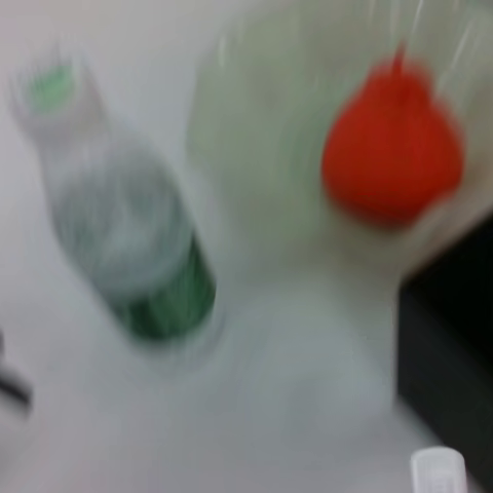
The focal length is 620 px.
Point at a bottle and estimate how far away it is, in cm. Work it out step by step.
Position in the image: (122, 225)
Edges: (55, 227), (168, 171)
Apparent span = √((168 - 55)² + (227 - 171)²) = 126 px
Actual span ≈ 5.7 cm
Distance from the camera = focal length × actual span / apparent span = 620 × 5.7 / 126 = 28.0 cm
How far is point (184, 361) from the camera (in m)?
0.36
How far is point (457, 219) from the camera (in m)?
0.38
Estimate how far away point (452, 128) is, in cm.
36.1
